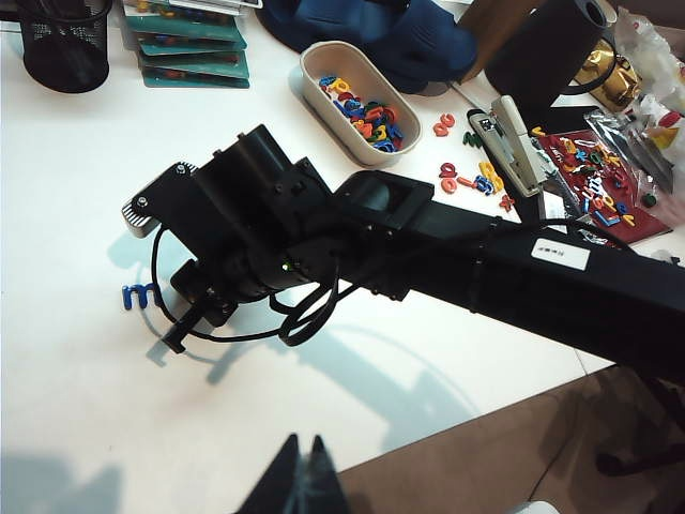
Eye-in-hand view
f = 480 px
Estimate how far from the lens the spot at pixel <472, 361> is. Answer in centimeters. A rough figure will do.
59 cm
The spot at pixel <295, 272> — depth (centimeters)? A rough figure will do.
33 cm
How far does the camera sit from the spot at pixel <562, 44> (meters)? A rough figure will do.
0.77 m
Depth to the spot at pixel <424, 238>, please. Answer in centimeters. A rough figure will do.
27 cm
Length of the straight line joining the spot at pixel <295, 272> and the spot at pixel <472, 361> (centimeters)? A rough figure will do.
34 cm
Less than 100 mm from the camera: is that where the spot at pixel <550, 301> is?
No
